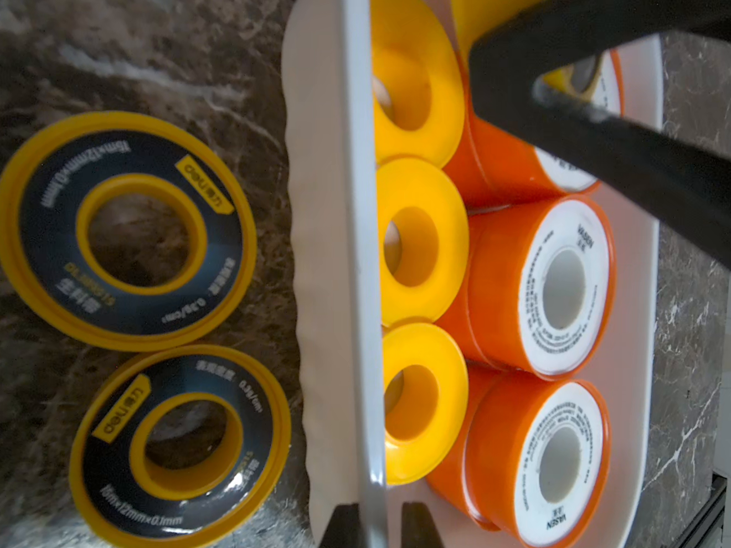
<question>Is the plain yellow spool @ <426, 397> positioned right of where the gripper is? (yes/no)</question>
<answer>Yes</answer>
<question>Which sideways move, left or right, gets the gripper away from the orange white-faced tape spool @ <536, 452>?</question>
<answer>Left</answer>
